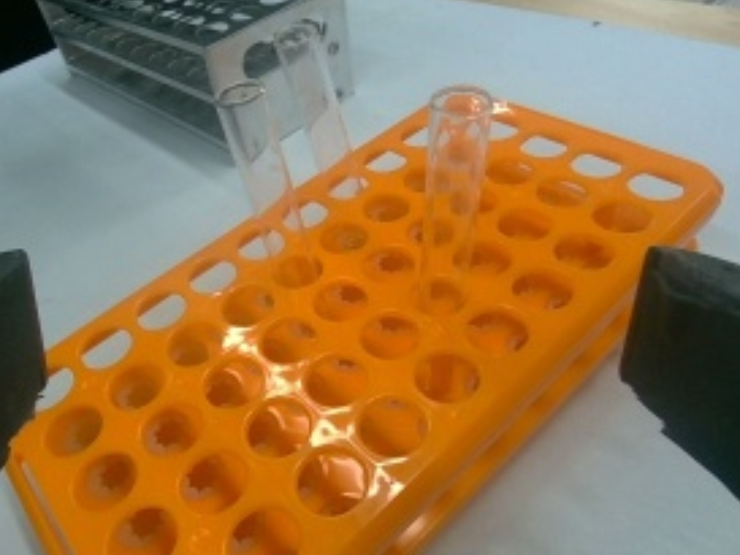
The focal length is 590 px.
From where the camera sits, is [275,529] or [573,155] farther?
[573,155]

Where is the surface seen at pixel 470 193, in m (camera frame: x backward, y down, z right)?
(-0.163, -0.023, 0.026)

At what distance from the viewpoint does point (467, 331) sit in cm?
18.6

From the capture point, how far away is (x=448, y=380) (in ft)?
0.59

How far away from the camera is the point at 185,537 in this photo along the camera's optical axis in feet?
0.47

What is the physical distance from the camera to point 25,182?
358mm

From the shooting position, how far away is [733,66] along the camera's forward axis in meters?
0.37

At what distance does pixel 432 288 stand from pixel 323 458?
0.06 meters

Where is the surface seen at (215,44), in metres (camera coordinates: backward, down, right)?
(-0.299, -0.122, -0.081)

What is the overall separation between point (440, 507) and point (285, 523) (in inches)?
1.95

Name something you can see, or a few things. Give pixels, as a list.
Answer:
- orange rack (123,356)

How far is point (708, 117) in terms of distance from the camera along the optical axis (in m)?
0.33

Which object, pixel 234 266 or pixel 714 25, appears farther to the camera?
pixel 714 25

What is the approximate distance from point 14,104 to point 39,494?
402mm

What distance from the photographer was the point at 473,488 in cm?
18.1

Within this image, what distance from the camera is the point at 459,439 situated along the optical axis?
0.521 ft

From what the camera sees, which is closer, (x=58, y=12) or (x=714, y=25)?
(x=58, y=12)

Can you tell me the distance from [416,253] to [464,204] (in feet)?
0.15
